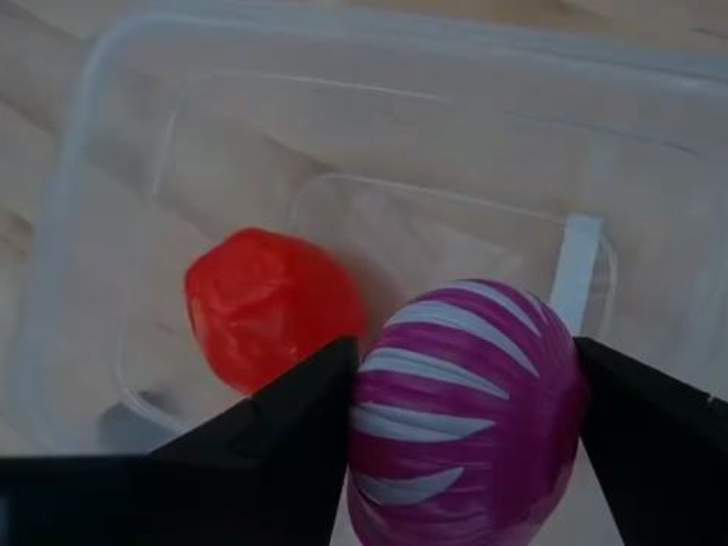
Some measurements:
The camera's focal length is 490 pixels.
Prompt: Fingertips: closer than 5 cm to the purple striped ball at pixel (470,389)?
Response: yes

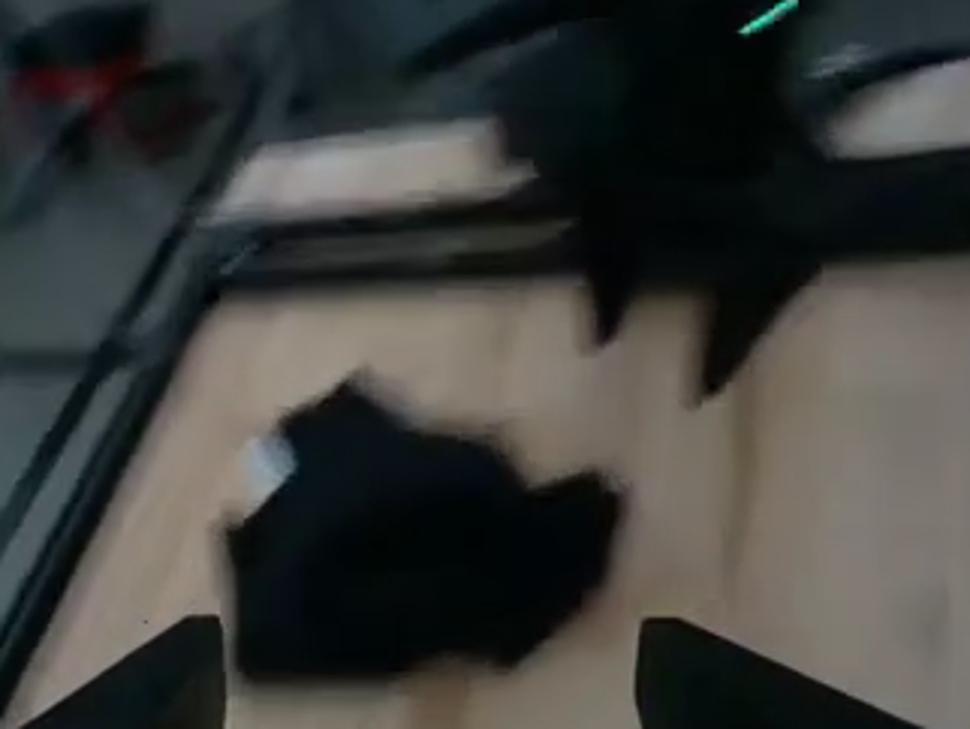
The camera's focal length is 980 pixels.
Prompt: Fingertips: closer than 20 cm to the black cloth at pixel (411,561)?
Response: no

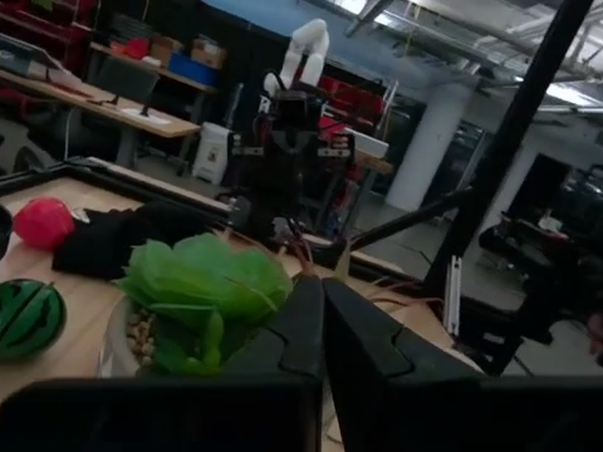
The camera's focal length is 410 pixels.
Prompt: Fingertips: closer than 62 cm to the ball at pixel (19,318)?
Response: yes

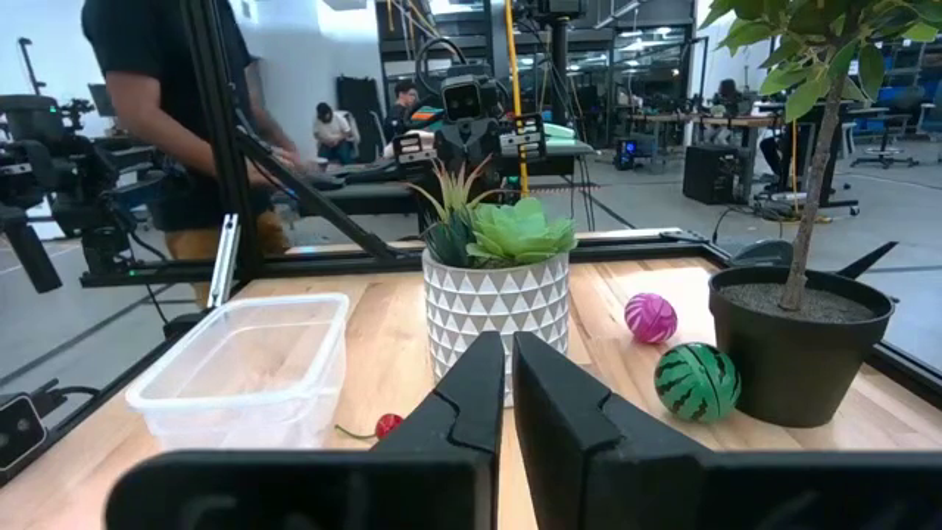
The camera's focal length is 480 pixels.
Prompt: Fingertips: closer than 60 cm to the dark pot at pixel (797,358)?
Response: yes

